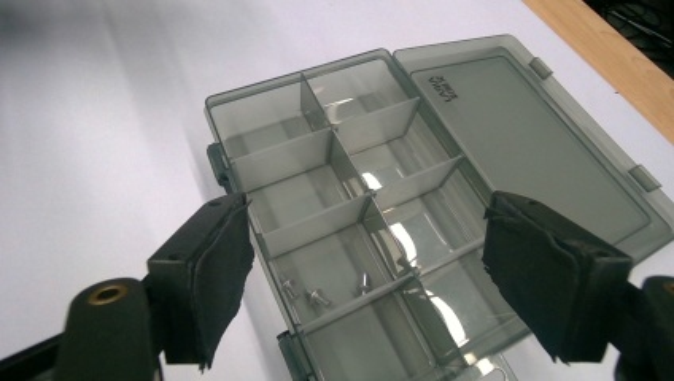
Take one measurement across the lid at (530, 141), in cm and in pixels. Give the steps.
Real size ≈ 20.7 cm
Edge pixels: (438, 44), (642, 258)
Size in pixels = sqrt((642 - 438)^2 + (258 - 44)^2) = 296 px
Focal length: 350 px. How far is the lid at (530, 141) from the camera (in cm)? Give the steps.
Distance from the camera = focal length * real size / size in pixels = 350 * 20.7 / 296 = 24.5 cm
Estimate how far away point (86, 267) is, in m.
0.201
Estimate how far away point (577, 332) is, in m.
0.068
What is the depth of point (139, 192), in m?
0.224
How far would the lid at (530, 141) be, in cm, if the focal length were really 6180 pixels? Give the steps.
Distance from the camera = focal length * real size / size in pixels = 6180 * 20.7 / 296 = 432.2 cm
